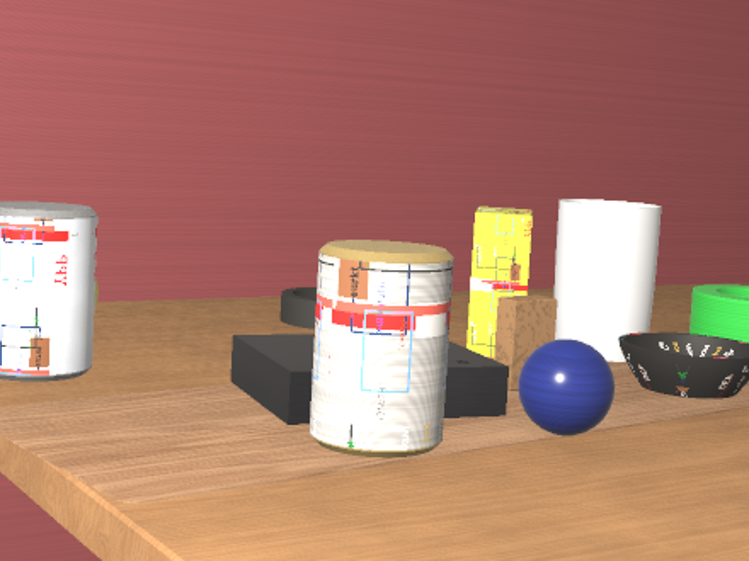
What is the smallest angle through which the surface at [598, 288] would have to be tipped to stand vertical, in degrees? Roughly 2 deg
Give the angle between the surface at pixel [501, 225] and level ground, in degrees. Roughly 90 deg
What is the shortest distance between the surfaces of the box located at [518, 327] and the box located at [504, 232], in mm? Roughly 80 millimetres
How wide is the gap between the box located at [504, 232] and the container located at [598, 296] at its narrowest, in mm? Roughly 21 millimetres
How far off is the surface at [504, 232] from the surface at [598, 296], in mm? Roughly 92 millimetres
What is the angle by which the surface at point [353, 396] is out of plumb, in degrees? Roughly 0 deg
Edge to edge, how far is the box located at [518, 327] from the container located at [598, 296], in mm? Roughly 111 millimetres
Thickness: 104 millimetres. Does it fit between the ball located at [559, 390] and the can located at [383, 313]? No
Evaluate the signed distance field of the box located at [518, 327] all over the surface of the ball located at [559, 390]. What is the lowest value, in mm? Roughly 90 millimetres
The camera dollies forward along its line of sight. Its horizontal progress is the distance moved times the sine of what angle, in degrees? Roughly 83 deg
